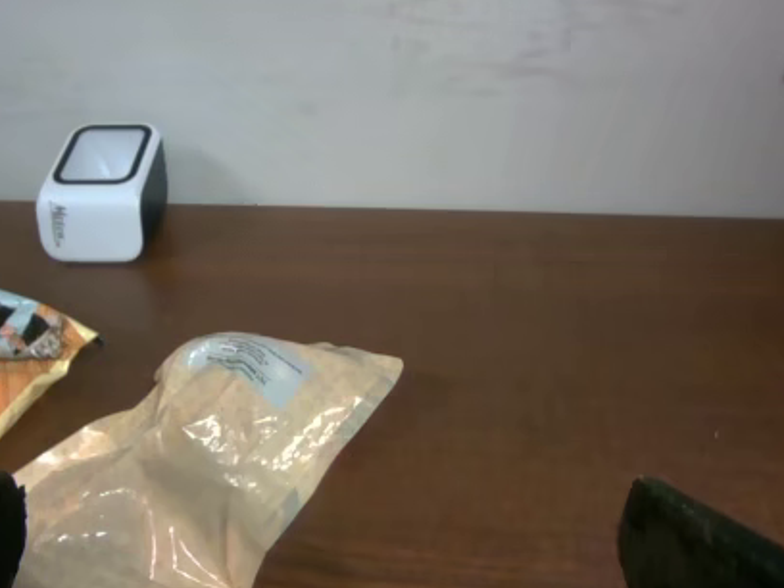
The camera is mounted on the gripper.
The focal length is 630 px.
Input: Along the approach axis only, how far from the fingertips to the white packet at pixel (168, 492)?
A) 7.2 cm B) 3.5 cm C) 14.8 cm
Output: C)
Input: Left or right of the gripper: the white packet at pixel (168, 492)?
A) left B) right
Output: A)
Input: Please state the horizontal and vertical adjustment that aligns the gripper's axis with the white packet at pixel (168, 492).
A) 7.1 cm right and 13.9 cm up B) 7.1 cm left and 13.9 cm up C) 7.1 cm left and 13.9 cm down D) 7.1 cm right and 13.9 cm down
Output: C)
